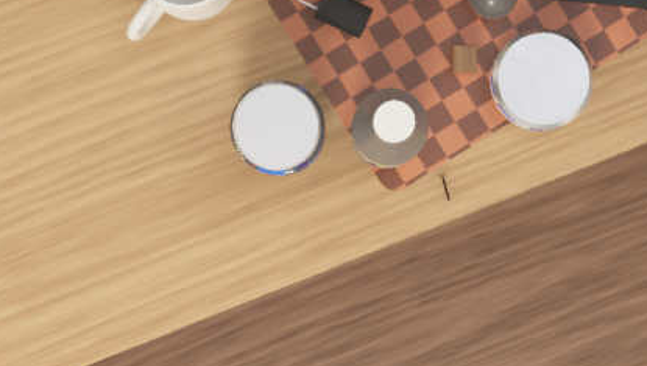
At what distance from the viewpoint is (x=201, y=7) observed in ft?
4.754

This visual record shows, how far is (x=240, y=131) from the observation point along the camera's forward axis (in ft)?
4.632

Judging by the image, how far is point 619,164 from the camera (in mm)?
2146

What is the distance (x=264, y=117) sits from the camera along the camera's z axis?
1.412 meters

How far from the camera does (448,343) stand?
84.47 inches

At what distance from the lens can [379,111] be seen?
1.297m
